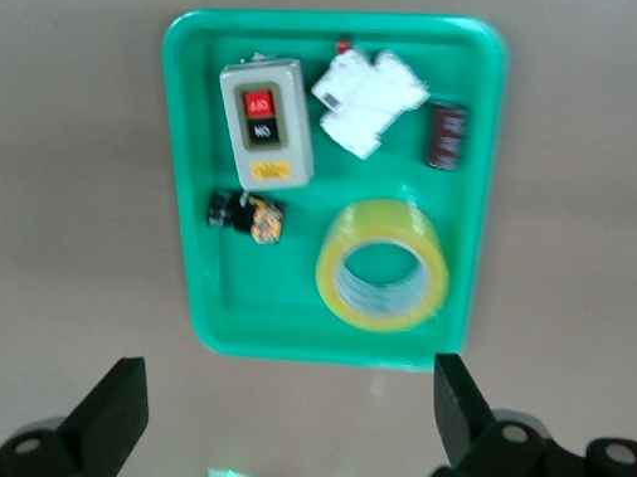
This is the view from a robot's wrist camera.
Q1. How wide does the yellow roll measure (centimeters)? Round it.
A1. 11 centimetres

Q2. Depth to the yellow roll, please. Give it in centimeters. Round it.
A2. 45 centimetres

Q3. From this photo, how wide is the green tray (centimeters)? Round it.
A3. 26 centimetres

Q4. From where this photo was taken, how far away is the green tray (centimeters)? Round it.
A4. 50 centimetres

